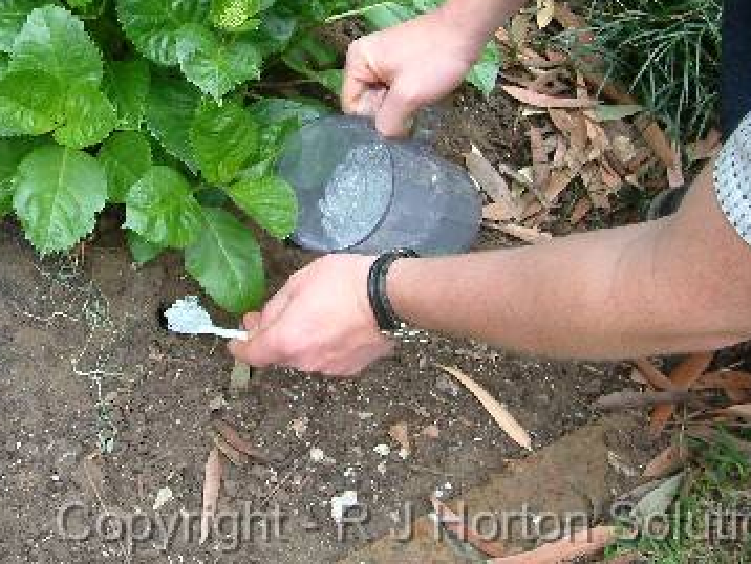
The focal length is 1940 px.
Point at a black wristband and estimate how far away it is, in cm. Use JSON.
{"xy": [382, 288], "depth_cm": 127.8}
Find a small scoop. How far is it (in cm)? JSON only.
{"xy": [196, 321], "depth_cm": 144.6}
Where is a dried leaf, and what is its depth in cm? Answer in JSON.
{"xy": [491, 407], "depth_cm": 149.9}
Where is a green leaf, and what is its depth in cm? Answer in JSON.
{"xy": [160, 7], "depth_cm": 141.9}
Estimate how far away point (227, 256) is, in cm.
141.8
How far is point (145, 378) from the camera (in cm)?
144.8
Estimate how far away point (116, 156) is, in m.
1.42
